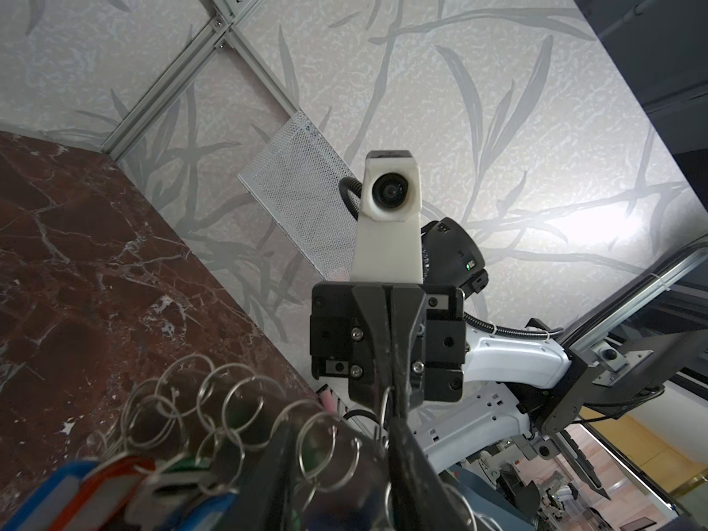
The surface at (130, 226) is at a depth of five hundred twenty-nine millimetres.
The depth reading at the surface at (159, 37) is five hundred fifty-three millimetres.
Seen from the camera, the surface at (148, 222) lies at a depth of five hundred eighty-one millimetres.
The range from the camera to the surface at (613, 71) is six hundred sixty-eight millimetres.
